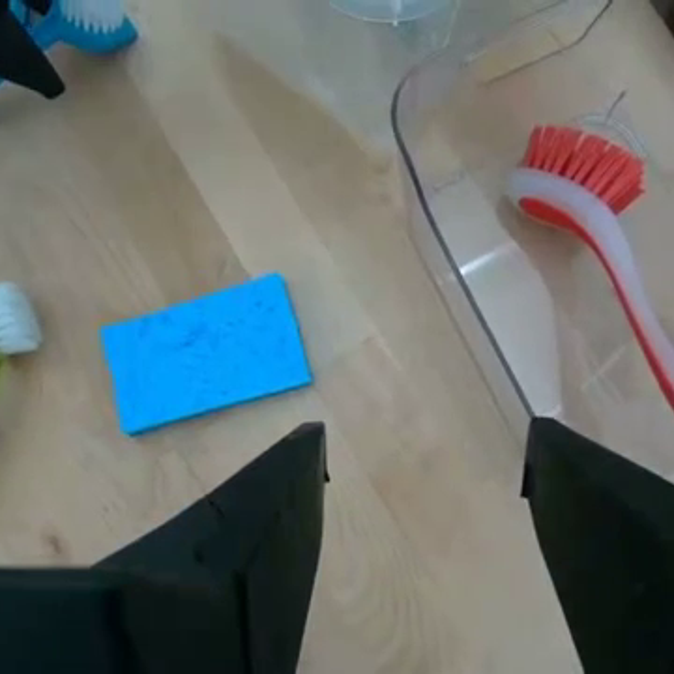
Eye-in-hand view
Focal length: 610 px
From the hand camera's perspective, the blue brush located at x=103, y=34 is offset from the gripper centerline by ten centimetres up.
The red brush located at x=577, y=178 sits twenty-four centimetres from the gripper's fingertips.
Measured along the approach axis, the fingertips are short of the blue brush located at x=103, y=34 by thirty centimetres.
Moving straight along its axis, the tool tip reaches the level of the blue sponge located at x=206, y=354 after twenty centimetres.
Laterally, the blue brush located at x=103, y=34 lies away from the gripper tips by seventeen centimetres to the left.
